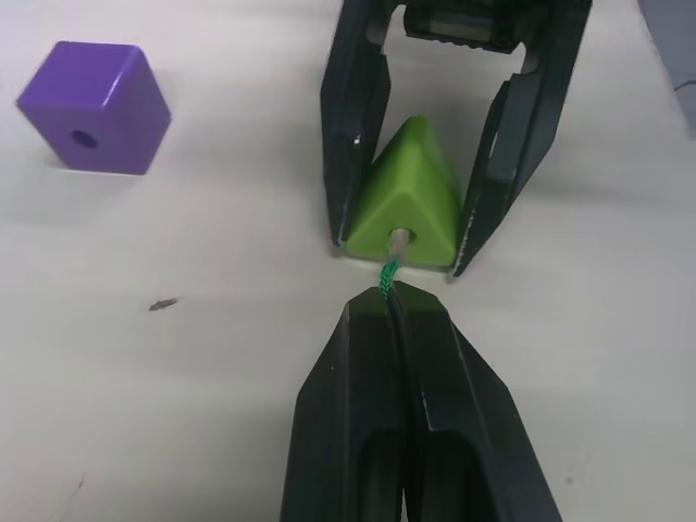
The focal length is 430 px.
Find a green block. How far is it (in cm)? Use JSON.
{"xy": [409, 193], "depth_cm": 10.2}
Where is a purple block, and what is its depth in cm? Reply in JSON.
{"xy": [92, 100], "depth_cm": 11.7}
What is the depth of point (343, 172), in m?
0.108
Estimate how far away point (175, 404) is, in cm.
9.9
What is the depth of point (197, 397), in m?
0.100
